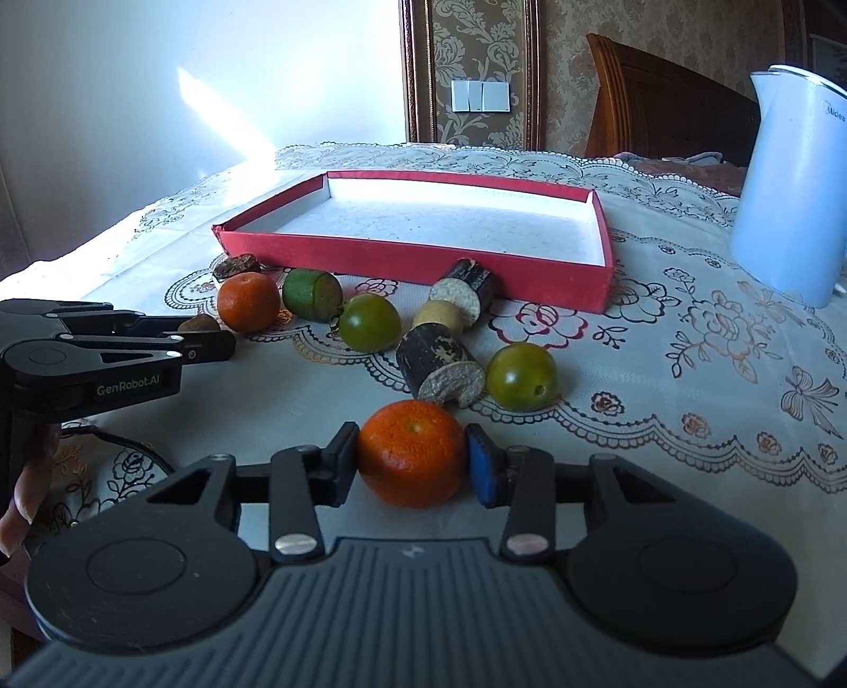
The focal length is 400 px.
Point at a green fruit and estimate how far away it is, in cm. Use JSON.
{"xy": [522, 378], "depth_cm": 16.8}
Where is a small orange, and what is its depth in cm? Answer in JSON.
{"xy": [413, 459], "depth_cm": 11.8}
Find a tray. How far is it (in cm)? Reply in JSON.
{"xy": [375, 223], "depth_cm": 38.1}
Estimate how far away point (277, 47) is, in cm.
75.7
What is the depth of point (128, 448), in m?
0.156
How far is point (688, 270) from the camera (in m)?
0.287
